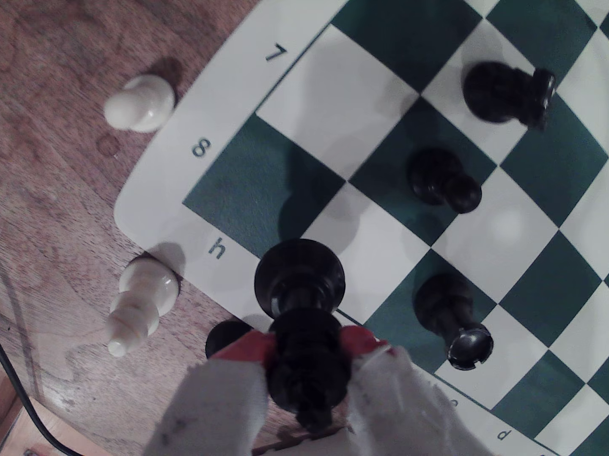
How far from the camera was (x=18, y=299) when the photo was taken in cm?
16.7

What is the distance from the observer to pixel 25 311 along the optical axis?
169mm

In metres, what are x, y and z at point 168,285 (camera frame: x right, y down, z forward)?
(-0.043, 0.018, 0.161)

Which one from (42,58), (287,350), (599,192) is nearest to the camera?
(287,350)

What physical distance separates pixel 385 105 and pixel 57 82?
10.4cm

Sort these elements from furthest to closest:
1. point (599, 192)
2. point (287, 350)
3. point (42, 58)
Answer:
1. point (599, 192)
2. point (42, 58)
3. point (287, 350)

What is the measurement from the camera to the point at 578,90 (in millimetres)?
151

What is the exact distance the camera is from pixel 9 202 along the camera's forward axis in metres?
0.156

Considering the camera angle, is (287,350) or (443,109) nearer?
(287,350)

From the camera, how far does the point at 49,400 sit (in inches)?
7.14

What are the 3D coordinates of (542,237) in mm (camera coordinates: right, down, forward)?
(84, 3, 167)

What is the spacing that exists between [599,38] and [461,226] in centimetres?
9.1

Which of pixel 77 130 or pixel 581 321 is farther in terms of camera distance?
pixel 581 321

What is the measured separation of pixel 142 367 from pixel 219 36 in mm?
118

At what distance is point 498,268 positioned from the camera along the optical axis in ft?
0.555

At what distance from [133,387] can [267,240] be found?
0.258ft

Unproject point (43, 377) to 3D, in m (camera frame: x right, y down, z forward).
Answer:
(-0.104, 0.060, 0.178)

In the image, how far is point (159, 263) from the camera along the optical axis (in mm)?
162

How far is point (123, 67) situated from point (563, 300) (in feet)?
0.575

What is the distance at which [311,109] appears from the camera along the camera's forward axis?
0.151 metres

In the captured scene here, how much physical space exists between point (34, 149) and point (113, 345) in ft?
0.242

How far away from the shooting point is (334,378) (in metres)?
0.098
